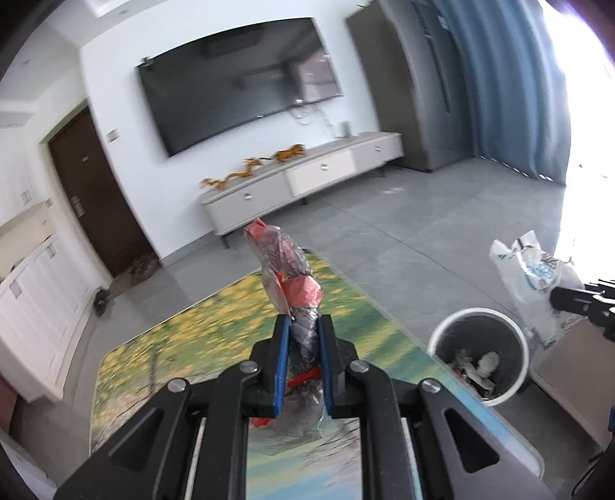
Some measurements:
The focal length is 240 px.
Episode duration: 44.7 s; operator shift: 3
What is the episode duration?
The episode duration is 44.7 s.

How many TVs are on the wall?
One TV

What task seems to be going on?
Crumpled wrappers seem to be getting picked up and thrown away.

Which is more close to camera, the TV seen at (238, 85) or the floor seen at (442, 231)?
the floor

Need depth of the low white cabinet seen at (308, 181) from the camera. (in cm) No need to be exact. Say it as you would aloud.
one hundred seventy-five centimetres

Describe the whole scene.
A black gripper holds a crumpled silver and red wrapper above a table with a colourful painted-looking surface. Beyond it are a grey floor, a wall-mounted TV over a long low cabinet, and a blue curtain. On the right, another dark gripper holds a crumpled whitish wrapper near an open bin with rubbish in it.

